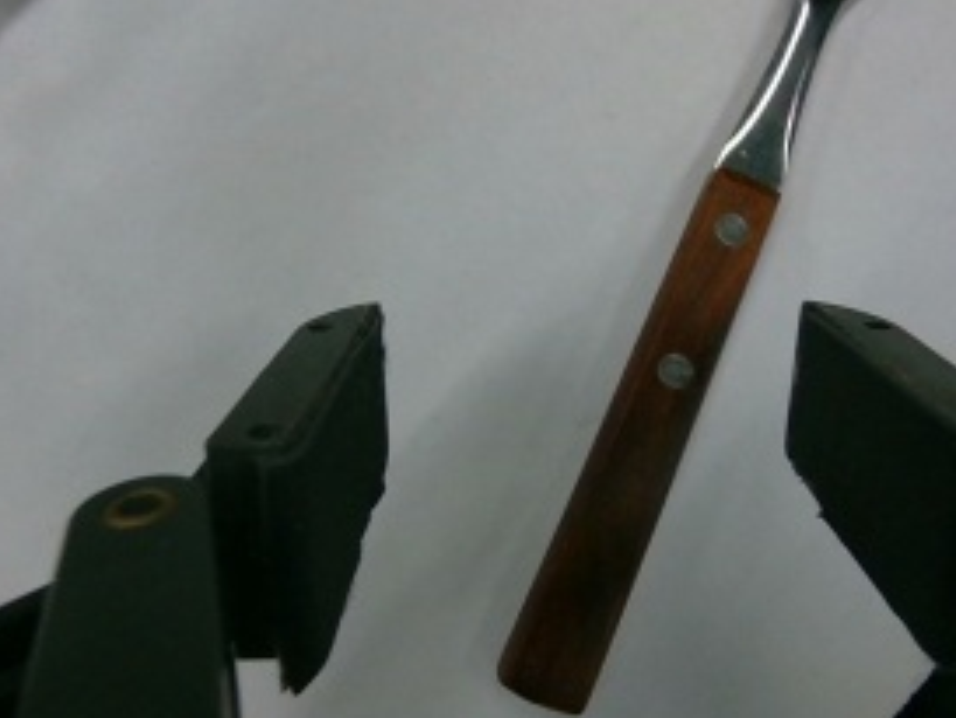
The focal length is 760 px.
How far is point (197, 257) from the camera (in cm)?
14.2
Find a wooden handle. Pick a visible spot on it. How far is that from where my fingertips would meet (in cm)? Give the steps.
Where the fingertips would meet: pixel (593, 356), depth: about 11.4 cm
Wooden handle: pixel (558, 646), depth: about 13.2 cm
Ahead = object depth - fingertip depth = 13.2 - 11.4 = 1.8 cm
Right of the fingertips: about -0.4 cm
Down from the fingertips: about 5.2 cm
Distance = sqrt(ahead^2 + right^2 + down^2) = sqrt(1.8^2 + (-0.4)^2 + 5.2^2) = 5.5 cm
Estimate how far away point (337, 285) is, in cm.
14.2
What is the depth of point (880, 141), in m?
0.14
